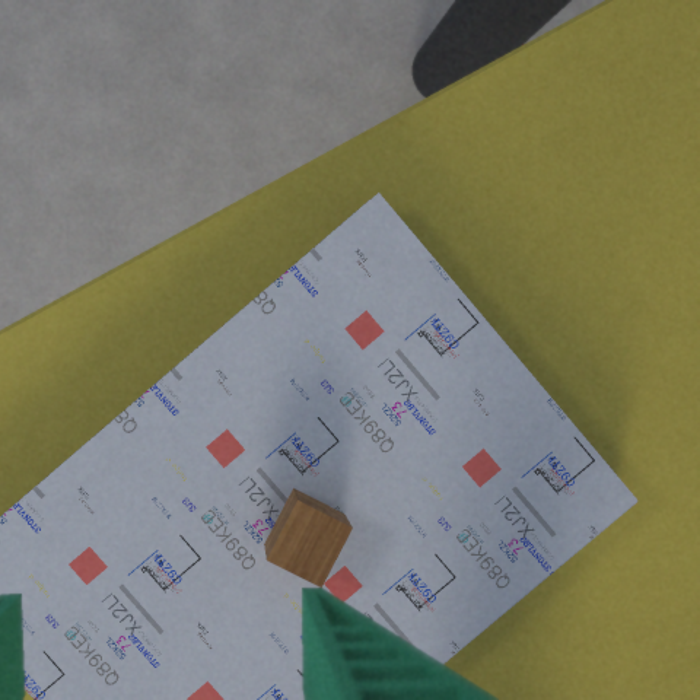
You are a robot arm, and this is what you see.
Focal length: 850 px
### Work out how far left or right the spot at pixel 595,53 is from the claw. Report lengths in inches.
Should be 7 in right.

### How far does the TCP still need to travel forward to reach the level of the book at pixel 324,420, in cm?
22 cm along the approach axis.

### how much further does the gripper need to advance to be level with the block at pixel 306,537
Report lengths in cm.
Roughly 20 cm.

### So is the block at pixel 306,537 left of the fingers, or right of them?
I'd say right.

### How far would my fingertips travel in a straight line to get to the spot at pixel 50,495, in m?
Around 0.23 m to the spot at pixel 50,495.

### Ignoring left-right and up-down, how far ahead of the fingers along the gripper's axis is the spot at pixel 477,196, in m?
0.25 m or so.

